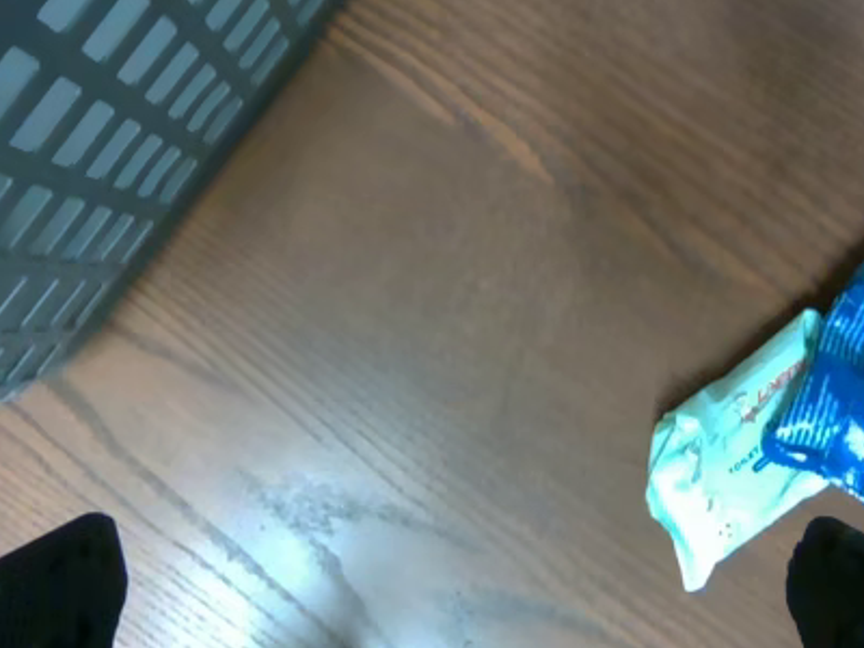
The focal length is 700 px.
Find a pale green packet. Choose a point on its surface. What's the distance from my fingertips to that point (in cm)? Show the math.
Where the fingertips would meet: pixel (444, 556), depth: about 9.5 cm
Pale green packet: pixel (722, 491), depth: about 32.6 cm
Ahead = object depth - fingertip depth = 32.6 - 9.5 = 23.1 cm
Right of the fingertips: about 12.7 cm
Down from the fingertips: about 5.1 cm
Distance = sqrt(ahead^2 + right^2 + down^2) = sqrt(23.1^2 + 12.7^2 + 5.1^2) = 26.8 cm
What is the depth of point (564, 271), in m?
0.370
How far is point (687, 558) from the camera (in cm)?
33.2
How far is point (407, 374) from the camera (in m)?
0.372
